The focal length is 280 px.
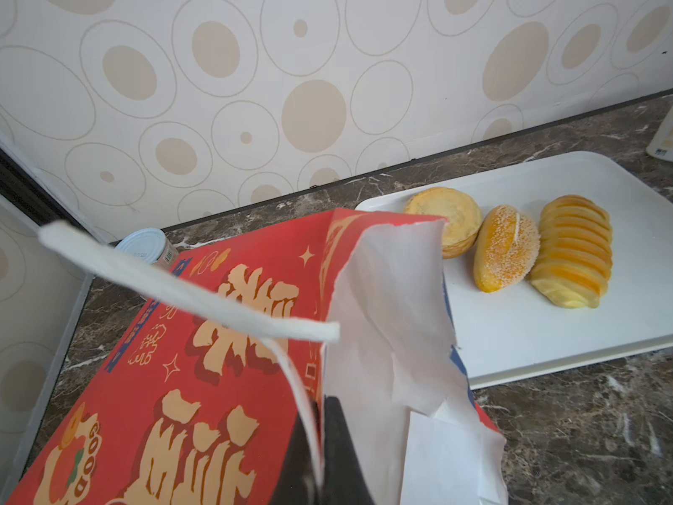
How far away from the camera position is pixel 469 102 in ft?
1.64

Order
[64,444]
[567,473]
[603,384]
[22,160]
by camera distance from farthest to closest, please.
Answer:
1. [22,160]
2. [603,384]
3. [567,473]
4. [64,444]

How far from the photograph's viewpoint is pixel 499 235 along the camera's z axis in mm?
311

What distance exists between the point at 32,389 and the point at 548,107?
91.8 centimetres

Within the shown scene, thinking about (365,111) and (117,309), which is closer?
(117,309)

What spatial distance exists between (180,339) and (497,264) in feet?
0.98

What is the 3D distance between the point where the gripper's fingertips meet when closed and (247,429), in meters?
0.04

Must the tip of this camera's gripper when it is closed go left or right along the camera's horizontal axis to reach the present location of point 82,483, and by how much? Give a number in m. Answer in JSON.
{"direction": "left", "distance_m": 0.124}

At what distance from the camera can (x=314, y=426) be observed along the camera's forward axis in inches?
2.96

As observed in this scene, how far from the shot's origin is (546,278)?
0.31m

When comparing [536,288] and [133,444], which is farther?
[536,288]

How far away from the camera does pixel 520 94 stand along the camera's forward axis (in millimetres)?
516

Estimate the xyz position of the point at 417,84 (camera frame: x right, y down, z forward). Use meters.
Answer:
(0.126, -0.248, 0.456)

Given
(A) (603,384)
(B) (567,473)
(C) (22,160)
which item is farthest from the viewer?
(C) (22,160)

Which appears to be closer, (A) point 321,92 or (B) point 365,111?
(A) point 321,92

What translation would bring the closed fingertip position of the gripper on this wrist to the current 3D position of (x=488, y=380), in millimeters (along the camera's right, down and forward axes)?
(153, 64, 189)

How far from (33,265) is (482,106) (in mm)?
758

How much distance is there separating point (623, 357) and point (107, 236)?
722mm

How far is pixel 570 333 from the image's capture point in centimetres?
30.2

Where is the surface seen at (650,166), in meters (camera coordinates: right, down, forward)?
(0.453, -0.117, 0.439)

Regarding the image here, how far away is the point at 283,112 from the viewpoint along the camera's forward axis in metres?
0.43

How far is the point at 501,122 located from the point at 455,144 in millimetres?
90

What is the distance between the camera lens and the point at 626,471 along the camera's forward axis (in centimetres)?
23.7

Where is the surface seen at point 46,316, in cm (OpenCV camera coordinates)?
(-42.8, 8.8, 38.8)

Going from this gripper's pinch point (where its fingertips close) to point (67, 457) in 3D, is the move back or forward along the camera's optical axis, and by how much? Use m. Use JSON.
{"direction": "forward", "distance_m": 0.061}

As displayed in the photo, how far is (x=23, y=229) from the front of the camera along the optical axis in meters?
0.39

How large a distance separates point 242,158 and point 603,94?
2.196 ft
